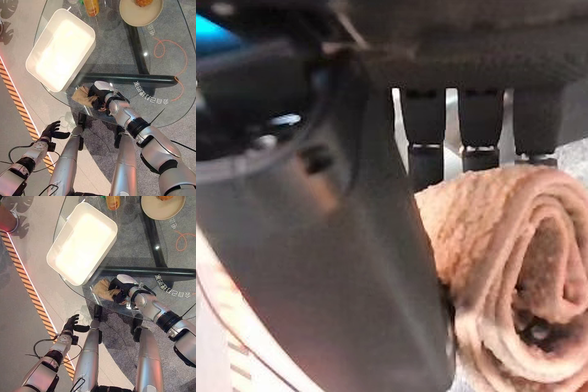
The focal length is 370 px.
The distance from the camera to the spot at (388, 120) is 2.9 inches.
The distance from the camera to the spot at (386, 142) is 2.9 inches.
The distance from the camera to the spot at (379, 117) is 2.8 inches.
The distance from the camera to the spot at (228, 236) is 2.6 inches.
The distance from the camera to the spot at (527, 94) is 3.9 inches.
